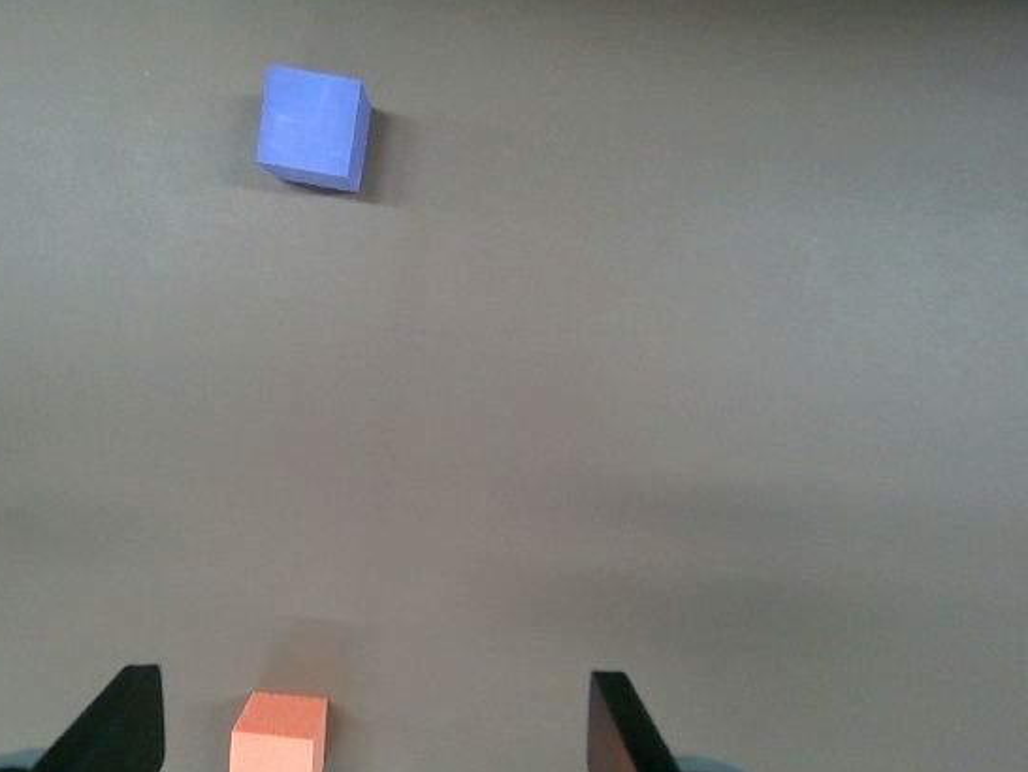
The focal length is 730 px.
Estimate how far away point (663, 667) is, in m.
0.57
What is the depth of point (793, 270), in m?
0.52
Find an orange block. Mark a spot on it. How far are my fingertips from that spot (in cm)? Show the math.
Where the fingertips would meet: pixel (382, 684), depth: about 16.4 cm
Orange block: pixel (279, 752), depth: about 52.4 cm
Ahead = object depth - fingertip depth = 52.4 - 16.4 = 36.0 cm
Right of the fingertips: about -9.8 cm
Down from the fingertips: about 18.1 cm
Straight-line distance = sqrt(ahead^2 + right^2 + down^2) = sqrt(36.0^2 + (-9.8)^2 + 18.1^2) = 41.5 cm
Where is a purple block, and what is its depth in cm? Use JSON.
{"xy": [315, 128], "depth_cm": 45.8}
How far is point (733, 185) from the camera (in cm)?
51.3
